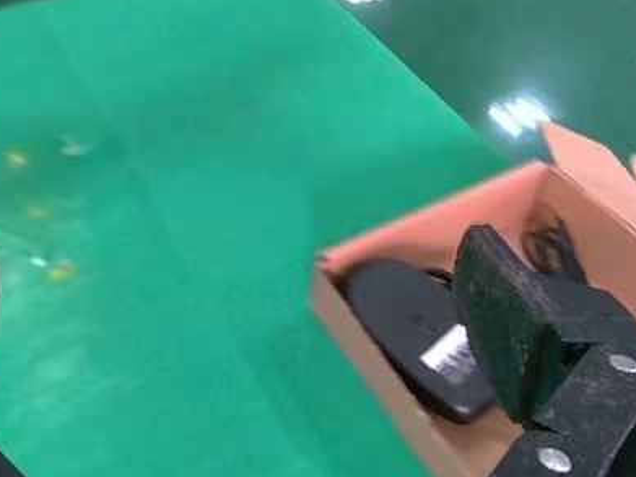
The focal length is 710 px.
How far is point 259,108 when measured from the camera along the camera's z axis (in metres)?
0.585

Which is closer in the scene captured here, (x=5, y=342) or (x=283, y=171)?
(x=5, y=342)

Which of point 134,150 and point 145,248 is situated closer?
point 145,248

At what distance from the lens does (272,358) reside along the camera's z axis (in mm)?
431

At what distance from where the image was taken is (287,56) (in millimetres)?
636

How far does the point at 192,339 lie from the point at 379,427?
0.118m

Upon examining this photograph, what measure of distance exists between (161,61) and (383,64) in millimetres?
195

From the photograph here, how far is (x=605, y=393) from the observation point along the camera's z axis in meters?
0.102

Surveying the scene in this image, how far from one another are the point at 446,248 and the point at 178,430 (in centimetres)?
20.8

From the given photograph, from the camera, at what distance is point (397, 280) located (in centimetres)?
43.0

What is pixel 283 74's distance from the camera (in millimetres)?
619

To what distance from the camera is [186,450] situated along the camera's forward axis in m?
0.384

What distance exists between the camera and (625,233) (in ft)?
1.529

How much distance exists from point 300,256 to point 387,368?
0.118 meters

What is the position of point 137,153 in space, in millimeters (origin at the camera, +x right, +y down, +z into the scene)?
(-139, -65, 532)

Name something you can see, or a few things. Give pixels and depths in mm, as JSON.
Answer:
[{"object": "mouse", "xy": [418, 324], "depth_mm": 412}]

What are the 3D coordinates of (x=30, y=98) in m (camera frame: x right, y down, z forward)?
(-0.240, -0.117, 0.558)

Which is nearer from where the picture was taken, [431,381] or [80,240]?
[431,381]
